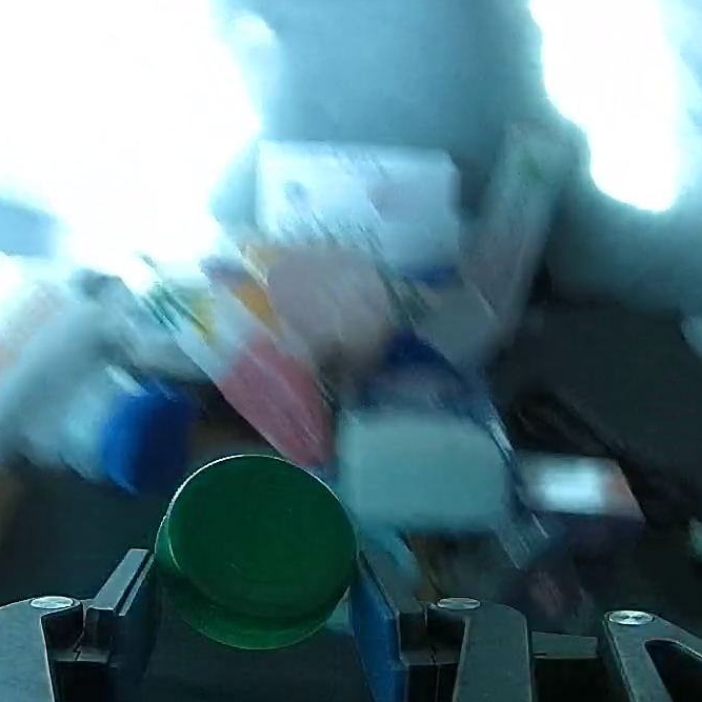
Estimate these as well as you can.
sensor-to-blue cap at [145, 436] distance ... 0.27 m.
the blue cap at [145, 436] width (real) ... 0.03 m.
